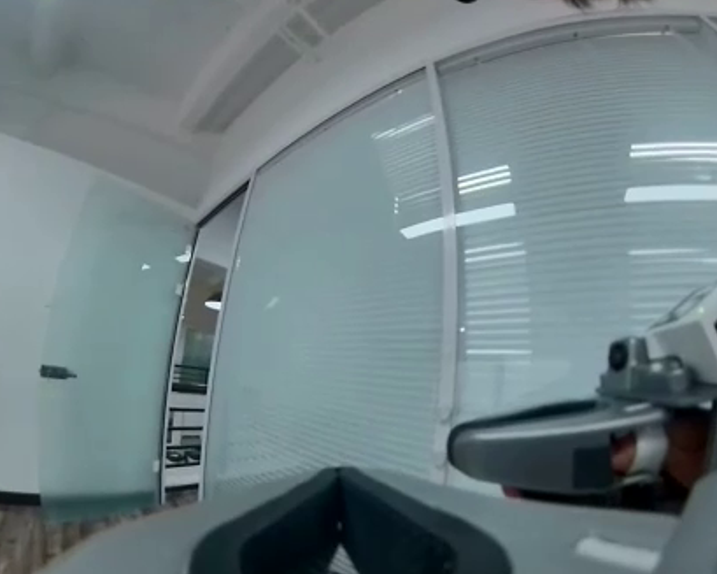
The depth of pixel (379, 297) minus the depth of pixel (407, 371) comes out to 114 millimetres.
From the camera's viewpoint, the farther of pixel (488, 476) and pixel (342, 401) is pixel (342, 401).
Measured from the camera, pixel (412, 397) is 574 millimetres away.
Pixel (388, 413) appears at a camera distance of 593 millimetres.
distance from pixel (388, 413) to pixel (412, 397) is roughly 76 millimetres
The Euclidean distance from pixel (488, 476) to pixel (379, 297) measures 626 millimetres.
Along the camera's viewing axis, pixel (163, 143) is 1912 millimetres out.
